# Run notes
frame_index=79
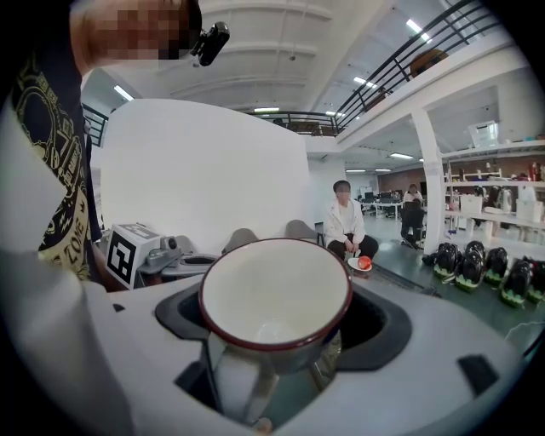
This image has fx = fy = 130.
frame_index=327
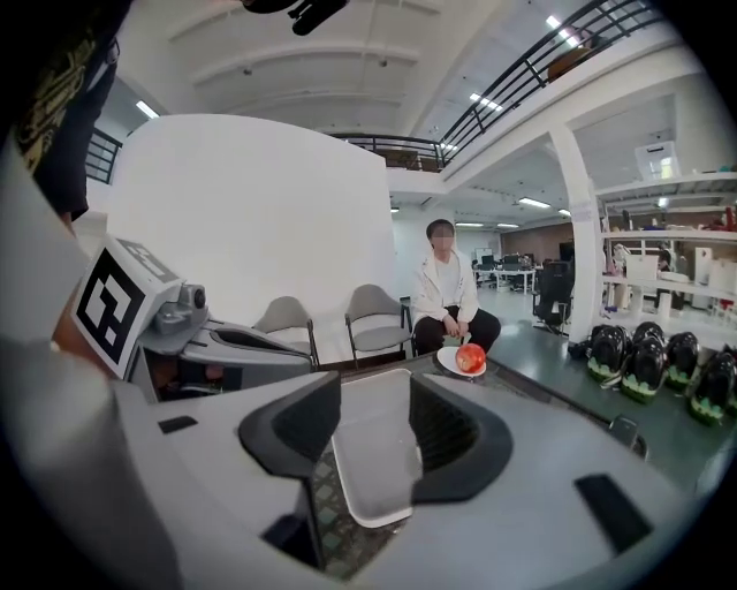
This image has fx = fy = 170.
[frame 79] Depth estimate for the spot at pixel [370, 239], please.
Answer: 1.30 metres
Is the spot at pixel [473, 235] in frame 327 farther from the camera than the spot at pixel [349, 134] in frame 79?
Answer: yes
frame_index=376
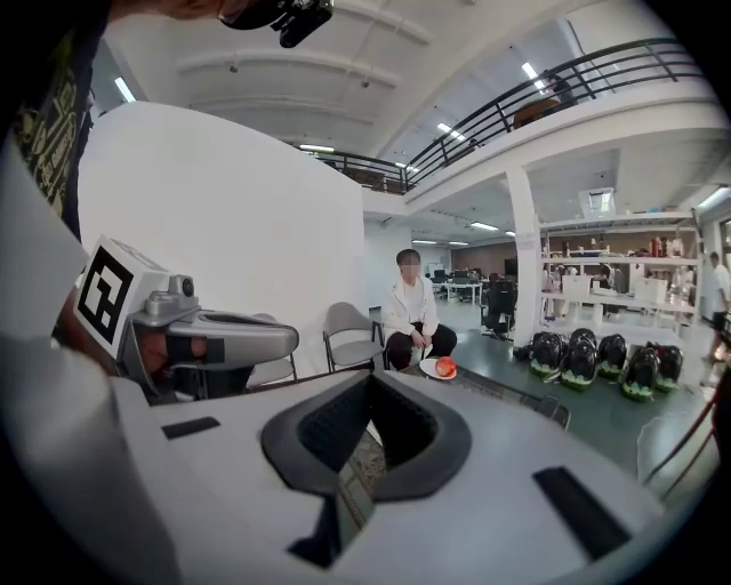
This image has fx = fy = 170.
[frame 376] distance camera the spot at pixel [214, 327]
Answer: 0.10 metres
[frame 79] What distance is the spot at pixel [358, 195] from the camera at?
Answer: 5.67 metres
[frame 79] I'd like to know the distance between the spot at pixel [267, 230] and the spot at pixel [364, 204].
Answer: 6.21 metres
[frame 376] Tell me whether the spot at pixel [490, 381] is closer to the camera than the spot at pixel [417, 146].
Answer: yes
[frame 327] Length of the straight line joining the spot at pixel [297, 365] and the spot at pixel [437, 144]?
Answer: 4.74 metres
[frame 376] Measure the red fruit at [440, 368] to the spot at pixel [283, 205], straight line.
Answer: 1.69 metres
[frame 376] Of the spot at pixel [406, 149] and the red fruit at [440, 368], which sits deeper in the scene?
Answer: the spot at pixel [406, 149]
